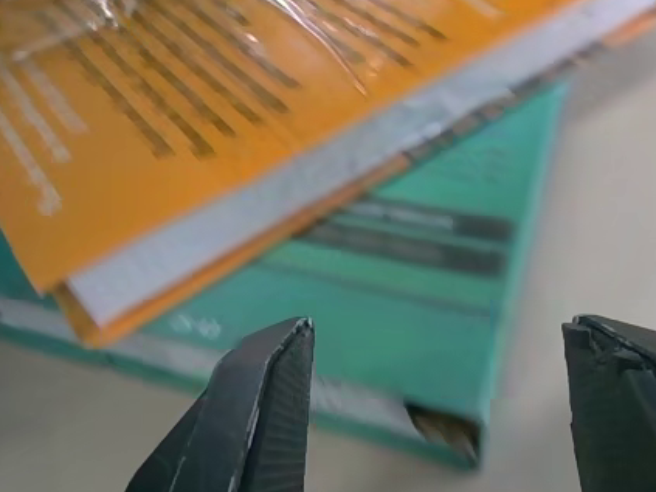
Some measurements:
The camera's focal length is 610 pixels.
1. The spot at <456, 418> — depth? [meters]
0.142 meters.
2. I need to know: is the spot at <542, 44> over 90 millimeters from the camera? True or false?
True.
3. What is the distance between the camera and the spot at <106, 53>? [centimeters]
20.3 centimeters.
